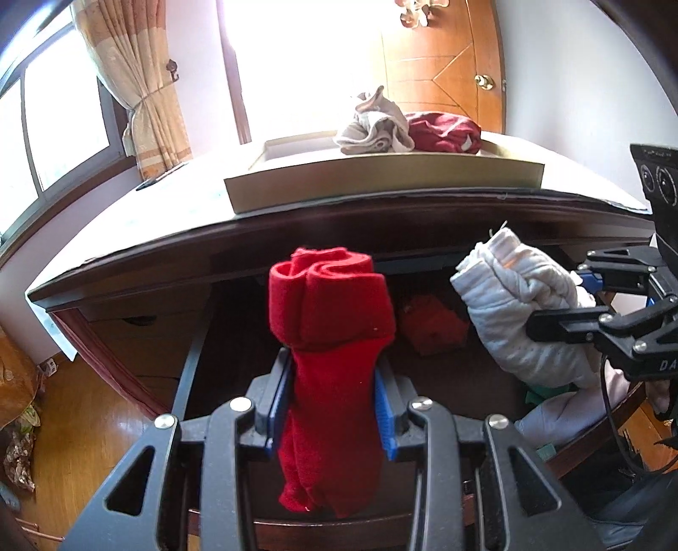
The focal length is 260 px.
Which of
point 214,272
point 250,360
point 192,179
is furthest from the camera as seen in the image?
point 192,179

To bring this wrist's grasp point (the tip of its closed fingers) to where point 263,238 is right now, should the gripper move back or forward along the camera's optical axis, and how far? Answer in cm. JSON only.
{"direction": "forward", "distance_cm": 6.1}

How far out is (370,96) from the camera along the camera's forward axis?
0.939 ft

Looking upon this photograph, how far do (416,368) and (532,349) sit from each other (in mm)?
142

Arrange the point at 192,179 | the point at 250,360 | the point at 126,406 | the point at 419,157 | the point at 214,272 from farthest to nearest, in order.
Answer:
the point at 126,406 → the point at 192,179 → the point at 250,360 → the point at 214,272 → the point at 419,157

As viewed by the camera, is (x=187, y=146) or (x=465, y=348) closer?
(x=465, y=348)

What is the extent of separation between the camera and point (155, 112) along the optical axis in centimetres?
69.8

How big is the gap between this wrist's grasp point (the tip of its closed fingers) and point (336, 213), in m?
0.103

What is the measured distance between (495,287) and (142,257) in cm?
26.6

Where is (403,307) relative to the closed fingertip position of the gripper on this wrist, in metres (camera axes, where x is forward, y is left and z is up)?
(0.140, -0.077, 0.016)

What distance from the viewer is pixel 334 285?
0.091 metres

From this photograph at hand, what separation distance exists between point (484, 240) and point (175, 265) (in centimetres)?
28.0

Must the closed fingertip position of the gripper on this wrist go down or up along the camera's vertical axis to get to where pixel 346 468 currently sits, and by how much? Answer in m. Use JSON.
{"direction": "down", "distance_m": 0.045}

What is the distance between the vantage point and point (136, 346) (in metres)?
0.338

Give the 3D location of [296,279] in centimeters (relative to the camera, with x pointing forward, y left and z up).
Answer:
(9.2, 1.3, 0.3)

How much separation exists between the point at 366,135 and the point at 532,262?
270 mm

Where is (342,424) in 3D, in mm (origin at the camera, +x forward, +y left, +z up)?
(94, -4, -54)

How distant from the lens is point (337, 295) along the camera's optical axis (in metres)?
0.092

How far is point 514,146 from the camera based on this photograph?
16.05 inches

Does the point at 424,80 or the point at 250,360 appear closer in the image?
the point at 250,360

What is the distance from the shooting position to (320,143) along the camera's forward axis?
368mm

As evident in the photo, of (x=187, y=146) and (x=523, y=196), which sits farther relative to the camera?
(x=187, y=146)

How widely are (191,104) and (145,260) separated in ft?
3.685

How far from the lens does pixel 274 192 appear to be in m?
0.184

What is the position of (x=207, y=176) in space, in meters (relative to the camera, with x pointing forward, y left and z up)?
(0.347, 0.197, 0.178)

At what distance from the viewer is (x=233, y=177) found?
0.173 meters

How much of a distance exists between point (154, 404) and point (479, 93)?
4.964ft
